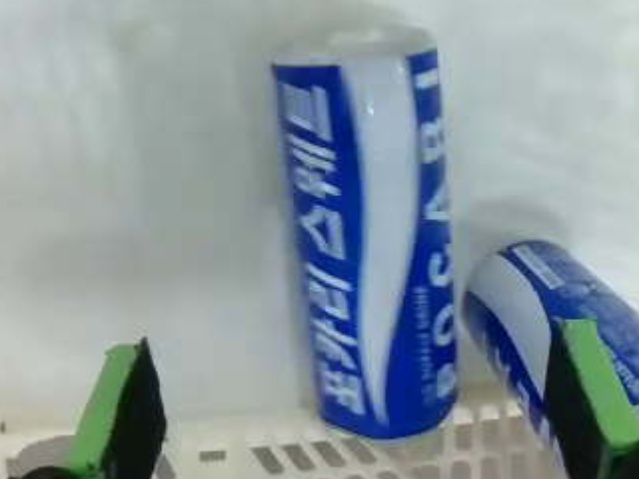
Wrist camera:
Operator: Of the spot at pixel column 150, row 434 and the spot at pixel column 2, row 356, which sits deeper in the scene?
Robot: The spot at pixel column 2, row 356 lies farther out.
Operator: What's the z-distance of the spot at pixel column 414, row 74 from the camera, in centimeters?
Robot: Close to 21.0 centimeters.
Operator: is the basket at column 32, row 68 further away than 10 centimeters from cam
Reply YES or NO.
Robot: YES.
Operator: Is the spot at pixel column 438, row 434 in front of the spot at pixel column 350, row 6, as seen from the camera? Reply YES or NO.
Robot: NO.
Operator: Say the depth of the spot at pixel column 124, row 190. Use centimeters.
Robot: About 24.9 centimeters.
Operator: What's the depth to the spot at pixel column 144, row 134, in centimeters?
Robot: That's 24.3 centimeters.
